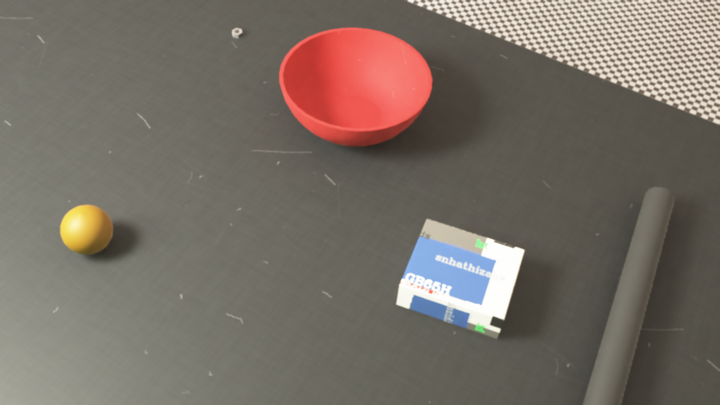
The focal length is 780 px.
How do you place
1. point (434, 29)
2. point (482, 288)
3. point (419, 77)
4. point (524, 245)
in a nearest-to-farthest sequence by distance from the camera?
point (482, 288), point (524, 245), point (419, 77), point (434, 29)

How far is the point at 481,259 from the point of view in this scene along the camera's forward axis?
24.38 inches

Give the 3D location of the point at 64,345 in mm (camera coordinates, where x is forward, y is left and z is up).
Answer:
(585, 220, -107)

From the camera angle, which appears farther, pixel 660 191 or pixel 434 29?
pixel 434 29

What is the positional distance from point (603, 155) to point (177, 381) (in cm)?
43.6

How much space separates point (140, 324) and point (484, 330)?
0.264 meters

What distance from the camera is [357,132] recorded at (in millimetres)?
671

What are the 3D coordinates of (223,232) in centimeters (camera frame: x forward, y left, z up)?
(65.9, 11.5, -2.5)

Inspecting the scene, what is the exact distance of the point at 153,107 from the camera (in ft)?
2.457

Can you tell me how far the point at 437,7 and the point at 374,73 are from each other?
1453 millimetres

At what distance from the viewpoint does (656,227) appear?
2.145 ft

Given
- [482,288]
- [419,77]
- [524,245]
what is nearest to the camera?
[482,288]

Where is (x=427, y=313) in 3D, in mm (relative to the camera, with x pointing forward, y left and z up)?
(616, -53, -87)

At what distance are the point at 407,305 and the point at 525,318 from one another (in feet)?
0.312

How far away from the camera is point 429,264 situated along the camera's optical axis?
24.16 inches

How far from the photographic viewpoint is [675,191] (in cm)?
71.5

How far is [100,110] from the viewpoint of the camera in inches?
29.23

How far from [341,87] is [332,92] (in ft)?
0.039

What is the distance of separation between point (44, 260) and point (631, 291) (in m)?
0.467

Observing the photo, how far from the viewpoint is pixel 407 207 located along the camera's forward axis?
0.687 metres

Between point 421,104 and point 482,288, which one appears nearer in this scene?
point 482,288

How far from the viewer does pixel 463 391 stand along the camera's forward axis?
578mm

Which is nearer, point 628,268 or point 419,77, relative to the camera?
point 628,268
